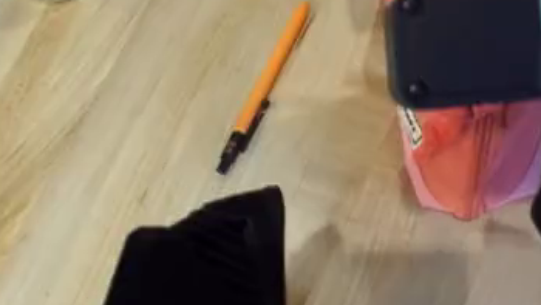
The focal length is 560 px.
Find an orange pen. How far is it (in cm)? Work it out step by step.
Location: (252, 110)
Endpoints: (221, 172), (309, 5)
Span in the image = √((309 - 221)² + (172 - 5)²) = 189 px
Actual span ≈ 14.3 cm
Distance from the camera = focal length × actual span / span in the image = 560 × 14.3 / 189 = 42.4 cm
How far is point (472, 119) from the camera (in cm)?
29.1
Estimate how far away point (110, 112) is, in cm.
45.1
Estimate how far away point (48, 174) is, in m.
0.450
